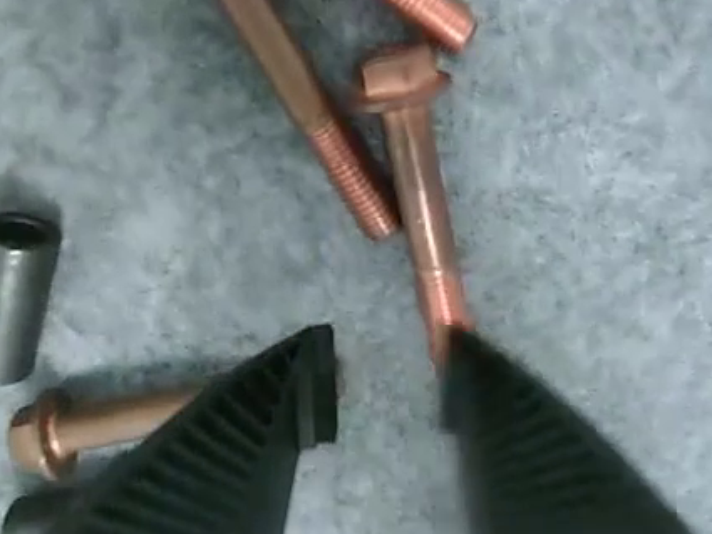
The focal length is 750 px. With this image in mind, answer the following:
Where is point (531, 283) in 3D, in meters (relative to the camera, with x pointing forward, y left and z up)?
(0.169, -0.039, -0.004)

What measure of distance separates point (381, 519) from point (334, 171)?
94 mm

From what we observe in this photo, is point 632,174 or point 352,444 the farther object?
point 352,444

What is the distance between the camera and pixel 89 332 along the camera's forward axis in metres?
0.178

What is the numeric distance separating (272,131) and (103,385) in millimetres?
75

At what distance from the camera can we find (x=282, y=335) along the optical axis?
17.6cm

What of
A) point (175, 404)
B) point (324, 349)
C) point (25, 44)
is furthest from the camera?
point (175, 404)

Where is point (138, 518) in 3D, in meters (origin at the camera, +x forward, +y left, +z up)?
(0.088, 0.024, -0.028)

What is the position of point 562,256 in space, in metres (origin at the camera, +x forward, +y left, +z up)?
(0.166, -0.046, 0.002)

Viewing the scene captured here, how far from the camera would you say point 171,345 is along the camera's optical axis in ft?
0.585

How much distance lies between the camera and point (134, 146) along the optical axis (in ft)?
0.526

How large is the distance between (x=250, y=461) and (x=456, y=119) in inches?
3.36

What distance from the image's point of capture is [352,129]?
154 mm

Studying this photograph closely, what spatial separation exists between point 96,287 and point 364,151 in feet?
0.226

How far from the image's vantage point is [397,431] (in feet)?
0.608

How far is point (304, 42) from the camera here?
15.1cm

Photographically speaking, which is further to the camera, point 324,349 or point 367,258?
point 367,258

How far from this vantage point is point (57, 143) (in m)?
0.161

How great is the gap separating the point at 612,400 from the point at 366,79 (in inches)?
3.85

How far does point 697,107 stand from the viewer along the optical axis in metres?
0.152

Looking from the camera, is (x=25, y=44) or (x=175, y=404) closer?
(x=25, y=44)

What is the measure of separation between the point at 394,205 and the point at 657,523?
0.288 feet

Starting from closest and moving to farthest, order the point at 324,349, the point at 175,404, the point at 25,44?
the point at 324,349 < the point at 25,44 < the point at 175,404
